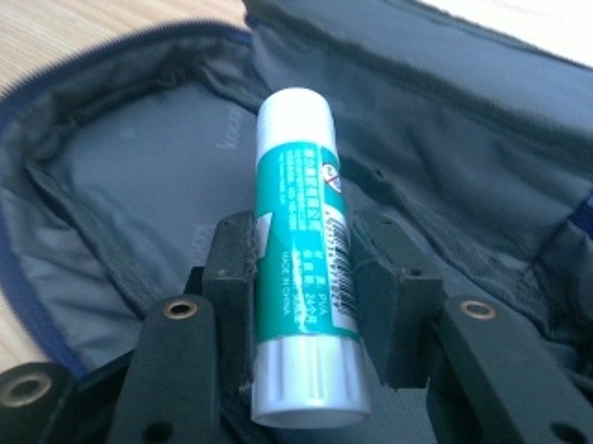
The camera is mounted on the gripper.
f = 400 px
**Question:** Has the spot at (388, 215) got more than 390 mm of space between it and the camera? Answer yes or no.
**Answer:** No.

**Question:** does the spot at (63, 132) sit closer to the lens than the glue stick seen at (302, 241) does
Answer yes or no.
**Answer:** No.

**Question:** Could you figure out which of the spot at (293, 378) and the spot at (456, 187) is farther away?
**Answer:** The spot at (456, 187).

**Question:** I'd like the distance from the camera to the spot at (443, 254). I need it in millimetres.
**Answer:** 145 mm.

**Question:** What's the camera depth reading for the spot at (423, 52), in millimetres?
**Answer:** 164 mm.

